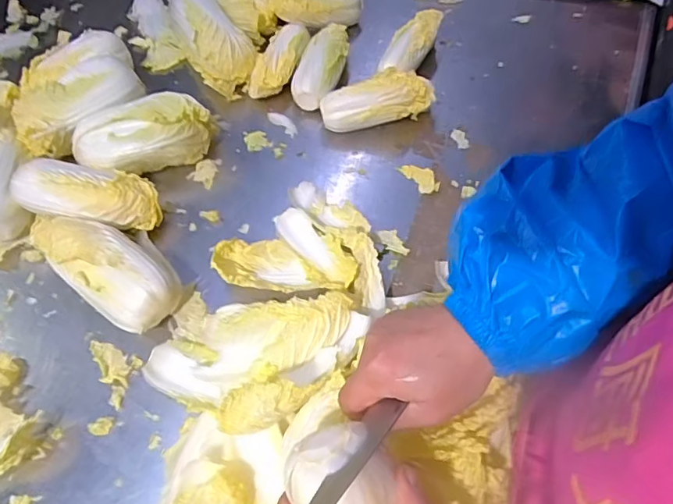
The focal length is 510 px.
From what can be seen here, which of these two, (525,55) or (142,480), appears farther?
(525,55)

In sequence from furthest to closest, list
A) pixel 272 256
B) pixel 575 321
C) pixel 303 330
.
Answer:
pixel 272 256 > pixel 303 330 > pixel 575 321

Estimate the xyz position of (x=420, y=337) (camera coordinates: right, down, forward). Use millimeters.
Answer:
(53, 54, 323)

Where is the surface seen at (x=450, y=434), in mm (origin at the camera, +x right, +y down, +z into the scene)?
(81, 129, 360)

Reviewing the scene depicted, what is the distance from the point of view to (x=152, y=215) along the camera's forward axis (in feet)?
1.80

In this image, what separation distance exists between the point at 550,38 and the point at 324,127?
332 mm

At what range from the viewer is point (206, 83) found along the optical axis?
64.7cm

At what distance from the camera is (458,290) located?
1.110ft

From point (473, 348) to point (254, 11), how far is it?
0.53 m

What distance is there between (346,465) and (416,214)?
1.075ft

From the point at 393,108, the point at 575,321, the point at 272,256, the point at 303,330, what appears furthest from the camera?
the point at 393,108

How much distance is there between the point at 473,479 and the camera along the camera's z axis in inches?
14.64

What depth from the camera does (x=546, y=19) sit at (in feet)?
2.26

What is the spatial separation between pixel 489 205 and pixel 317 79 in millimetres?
357

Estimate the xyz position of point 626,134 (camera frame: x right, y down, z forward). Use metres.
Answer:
(0.174, -0.070, 0.305)

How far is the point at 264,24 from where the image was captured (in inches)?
25.67

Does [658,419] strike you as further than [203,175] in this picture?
No

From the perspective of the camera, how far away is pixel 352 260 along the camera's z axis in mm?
499

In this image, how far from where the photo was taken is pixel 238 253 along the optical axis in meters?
0.53

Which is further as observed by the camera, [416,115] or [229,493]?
[416,115]

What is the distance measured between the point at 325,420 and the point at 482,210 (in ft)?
0.61

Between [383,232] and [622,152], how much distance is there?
28.0 centimetres

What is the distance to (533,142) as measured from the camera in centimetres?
60.3
